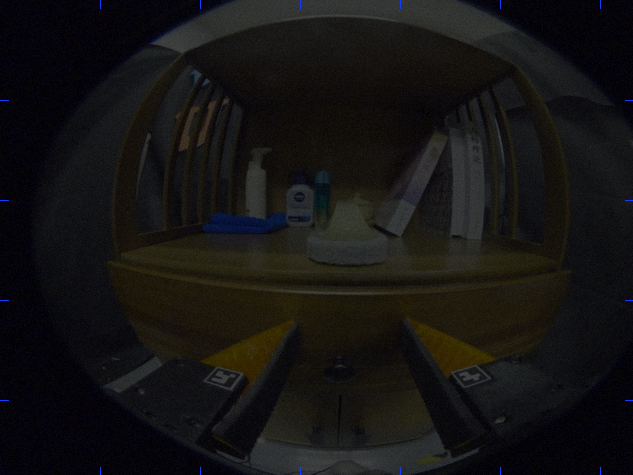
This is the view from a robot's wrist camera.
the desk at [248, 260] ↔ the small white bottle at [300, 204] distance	11.4 inches
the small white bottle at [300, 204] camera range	17.7 inches
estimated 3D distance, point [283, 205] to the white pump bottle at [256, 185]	3.8 inches
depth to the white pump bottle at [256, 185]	16.6 inches
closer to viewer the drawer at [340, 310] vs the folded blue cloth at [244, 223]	The drawer
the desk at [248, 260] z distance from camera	7.1 inches
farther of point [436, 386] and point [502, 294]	Point [502, 294]
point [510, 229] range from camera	8.8 inches
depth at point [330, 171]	18.6 inches
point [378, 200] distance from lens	18.3 inches
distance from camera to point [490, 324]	5.0 inches
